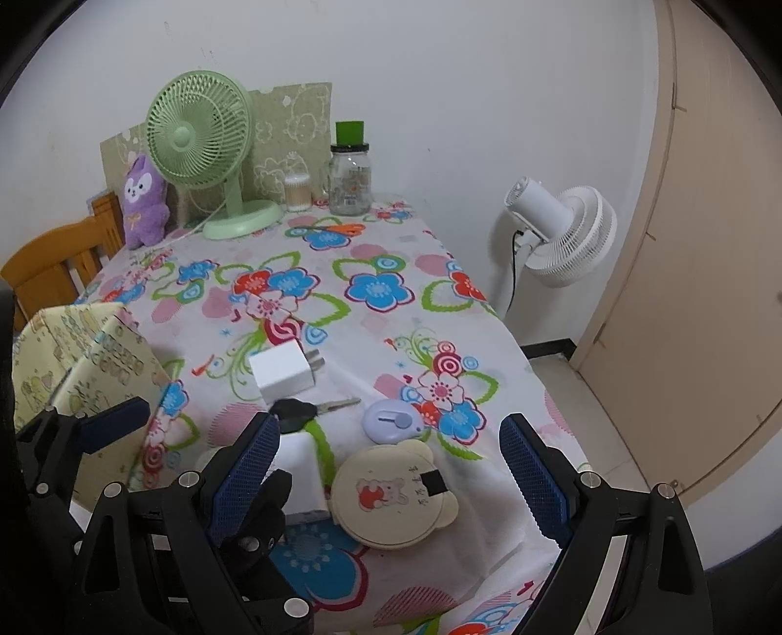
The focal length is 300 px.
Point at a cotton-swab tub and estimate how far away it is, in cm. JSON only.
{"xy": [298, 192], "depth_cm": 54.5}
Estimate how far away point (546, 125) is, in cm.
57.5
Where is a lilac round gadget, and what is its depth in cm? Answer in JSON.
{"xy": [391, 420], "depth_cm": 21.3}
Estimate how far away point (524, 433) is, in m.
0.093
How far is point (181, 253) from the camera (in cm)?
44.0
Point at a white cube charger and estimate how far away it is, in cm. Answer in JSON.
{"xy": [284, 371], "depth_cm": 22.4}
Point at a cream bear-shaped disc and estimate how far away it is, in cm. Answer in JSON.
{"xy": [391, 494], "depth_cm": 17.2}
